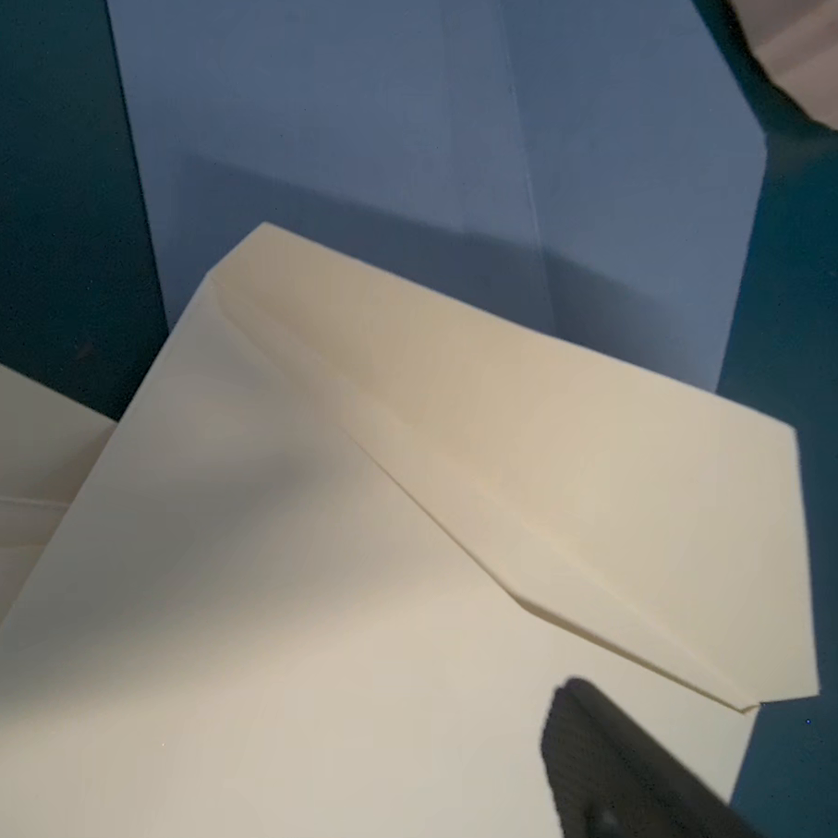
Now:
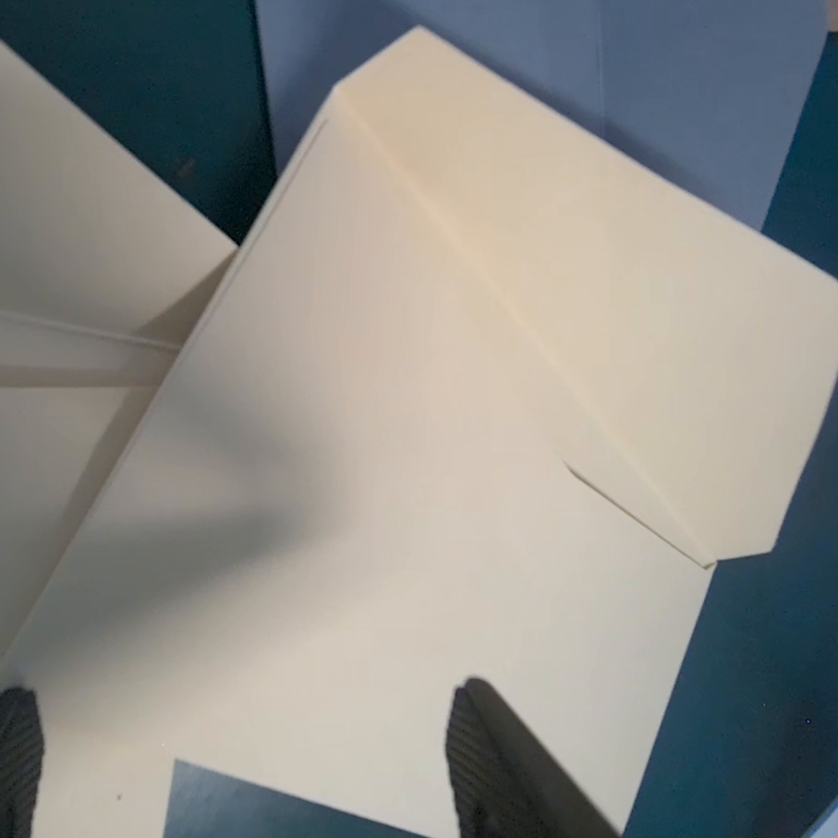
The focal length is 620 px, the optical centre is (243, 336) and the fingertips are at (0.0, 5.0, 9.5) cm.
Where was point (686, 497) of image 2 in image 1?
[700, 640]
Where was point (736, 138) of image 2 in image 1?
[683, 265]
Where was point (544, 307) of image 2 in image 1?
[462, 449]
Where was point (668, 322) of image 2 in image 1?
[597, 464]
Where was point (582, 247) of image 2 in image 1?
[485, 392]
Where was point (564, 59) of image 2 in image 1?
[482, 202]
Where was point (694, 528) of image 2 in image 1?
[722, 672]
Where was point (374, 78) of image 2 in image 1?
[240, 265]
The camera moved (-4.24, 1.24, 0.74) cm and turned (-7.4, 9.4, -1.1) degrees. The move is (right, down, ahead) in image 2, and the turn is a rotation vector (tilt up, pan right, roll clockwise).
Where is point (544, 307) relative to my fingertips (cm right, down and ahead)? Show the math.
In image 1: (462, 449)
Lens distortion: small
With the camera's turn undone = (462, 449) rotated by (7.4, -9.4, 1.1) degrees = (349, 368)
Disparity in x = 349 − 544 = -195 px
Pixels from centre = 349 − 243 = 106 px
Depth = (focal length × move right − pixels from centre × move ahead) / disparity = (620 × (-4.24) − 106 × 0.74) / (-195) = (-2628.8 − 78.44) / (-195) = -2707.24 / (-195) = 13.9 cm
Right of the camera = (x − centre x) × depth / focal length = (544 − 243) × 13.9 / 620 = 6.7 cm
Down from the camera = (y − centre y) × depth / focal length = (307 − 336) × 13.9 / 620 = -0.7 cm
From the fingertips = (right, down, depth) − fingertips = (6.7, -0.7, 13.9) − (0.0, 5.0, 9.5) = (6.7, -5.7, 4.4) cm
Between the fingers? no
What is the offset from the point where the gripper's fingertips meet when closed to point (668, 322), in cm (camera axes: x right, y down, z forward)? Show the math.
In image 1: (597, 464)
Lens distortion: small
With the camera's turn undone = (597, 464) rotated by (7.4, -9.4, 1.1) degrees = (466, 381)
Disparity in x = 466 − 668 = -202 px
Pixels from centre = 466 − 243 = 223 px
Depth = (focal length × move right − pixels from centre × move ahead) / disparity = (620 × (-4.24) − 223 × 0.74) / (-202) = (-2628.8 − 165.02) / (-202) = -2793.82 / (-202) = 13.8 cm
Right of the camera = (x − centre x) × depth / focal length = (668 − 243) × 13.8 / 620 = 9.5 cm
Down from the camera = (y − centre y) × depth / focal length = (322 − 336) × 13.8 / 620 = -0.3 cm
From the fingertips = (right, down, depth) − fingertips = (9.5, -0.3, 13.8) − (0.0, 5.0, 9.5) = (9.5, -5.3, 4.3) cm
Between the fingers? no
